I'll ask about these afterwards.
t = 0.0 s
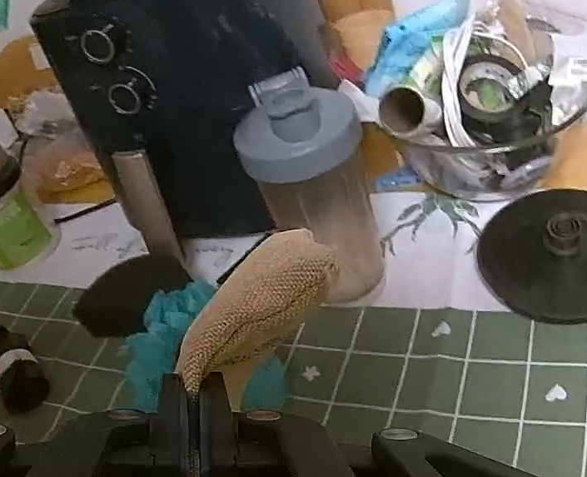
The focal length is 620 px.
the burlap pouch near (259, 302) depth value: 5.4 inches.
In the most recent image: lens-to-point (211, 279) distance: 22.8 inches.
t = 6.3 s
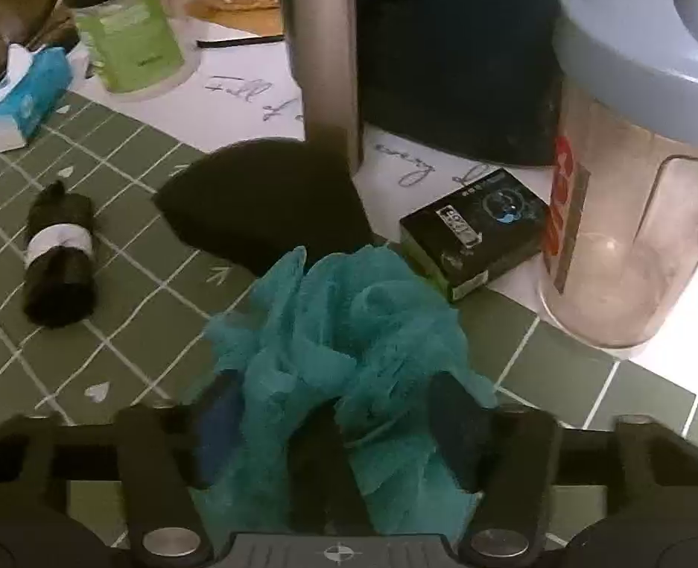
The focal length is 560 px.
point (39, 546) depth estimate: 2.1 inches.
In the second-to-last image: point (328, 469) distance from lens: 3.4 inches.
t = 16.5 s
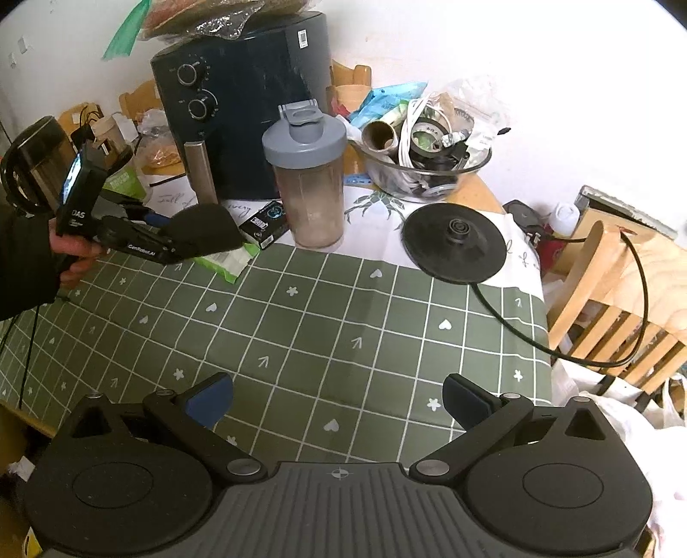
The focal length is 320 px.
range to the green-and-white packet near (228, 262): 15.6 inches.
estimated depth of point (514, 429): 2.9 inches.
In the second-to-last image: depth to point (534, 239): 10.7 inches.
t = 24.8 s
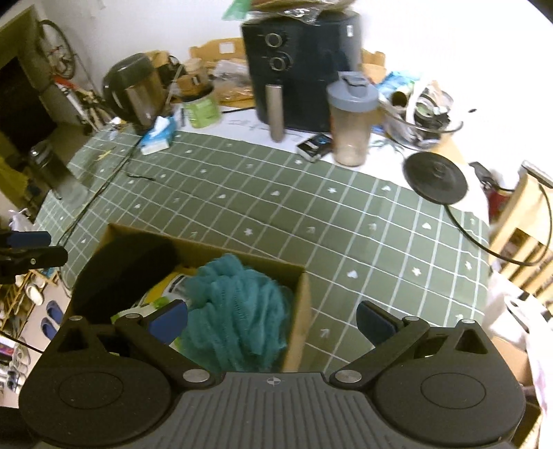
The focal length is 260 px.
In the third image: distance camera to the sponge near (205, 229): 14.2 inches.
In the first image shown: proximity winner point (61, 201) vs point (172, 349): Point (172, 349).
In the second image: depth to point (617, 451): 3.4 inches.
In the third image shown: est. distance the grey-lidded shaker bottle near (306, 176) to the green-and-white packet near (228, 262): 6.3 inches.
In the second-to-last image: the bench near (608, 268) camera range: 10.8 inches.
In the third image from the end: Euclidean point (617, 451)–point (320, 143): 9.3 inches.
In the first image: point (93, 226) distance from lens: 28.1 inches.
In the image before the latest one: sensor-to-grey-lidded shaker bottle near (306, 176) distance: 12.2 inches.
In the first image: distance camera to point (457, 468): 3.5 inches.
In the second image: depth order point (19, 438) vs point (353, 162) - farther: Point (353, 162).
